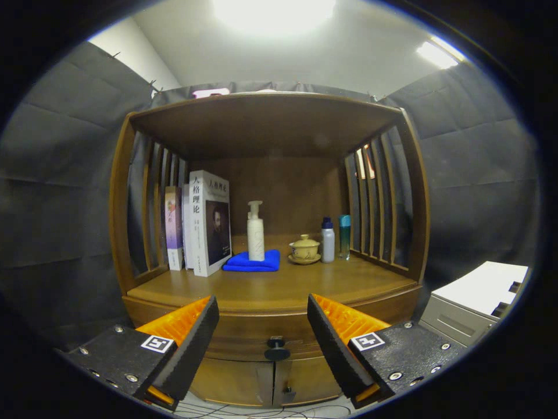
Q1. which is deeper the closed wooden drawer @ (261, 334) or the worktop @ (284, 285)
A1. the worktop

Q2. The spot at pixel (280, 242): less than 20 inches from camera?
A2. no

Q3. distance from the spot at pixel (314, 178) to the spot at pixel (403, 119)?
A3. 14.7 inches

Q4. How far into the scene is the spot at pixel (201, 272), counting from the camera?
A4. 14.7 inches

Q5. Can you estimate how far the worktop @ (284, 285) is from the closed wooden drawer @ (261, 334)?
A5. 5.0 inches

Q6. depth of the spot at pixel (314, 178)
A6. 24.2 inches

